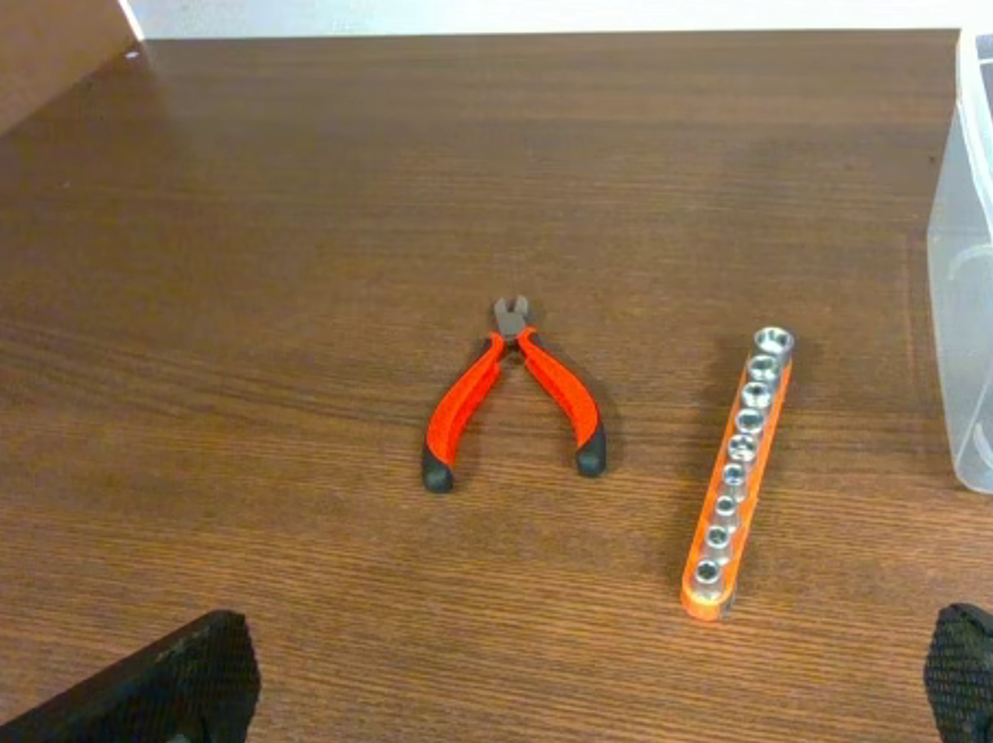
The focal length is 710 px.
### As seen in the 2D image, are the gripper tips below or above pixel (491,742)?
Above.

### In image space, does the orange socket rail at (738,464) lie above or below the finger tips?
Above.

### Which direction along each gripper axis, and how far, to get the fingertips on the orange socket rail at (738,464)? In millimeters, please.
Right 51 millimeters, down 63 millimeters, forward 148 millimeters.

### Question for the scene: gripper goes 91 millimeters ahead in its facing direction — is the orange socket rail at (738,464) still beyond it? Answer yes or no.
Yes.

